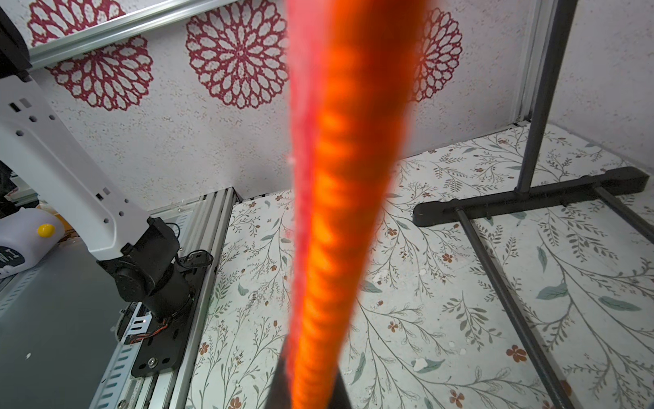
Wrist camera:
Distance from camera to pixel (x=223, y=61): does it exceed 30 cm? Yep.
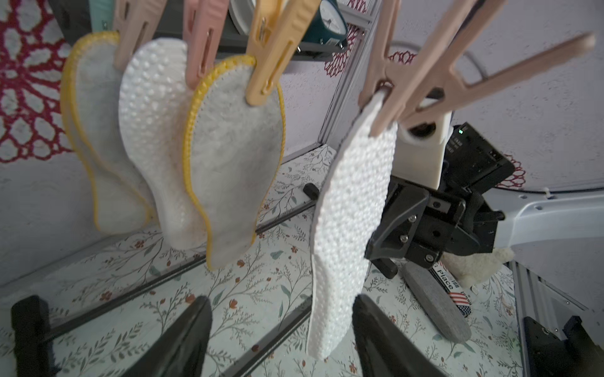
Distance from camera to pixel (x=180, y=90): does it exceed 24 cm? Nope.
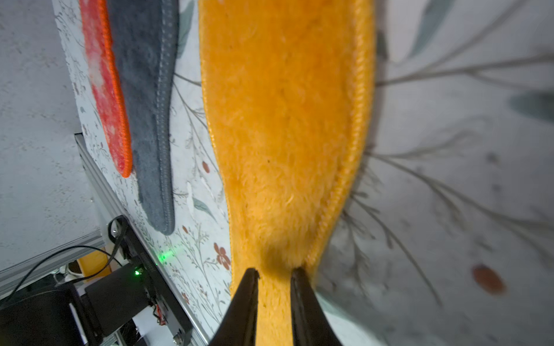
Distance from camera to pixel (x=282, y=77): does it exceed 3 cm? Yep.
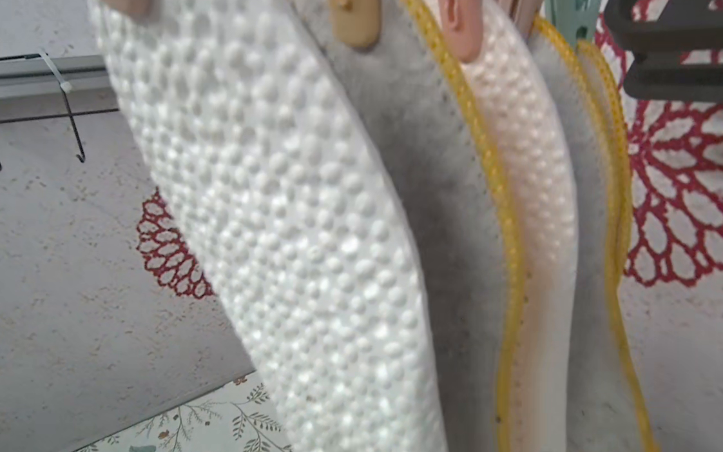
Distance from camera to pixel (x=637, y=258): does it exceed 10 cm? Yep.
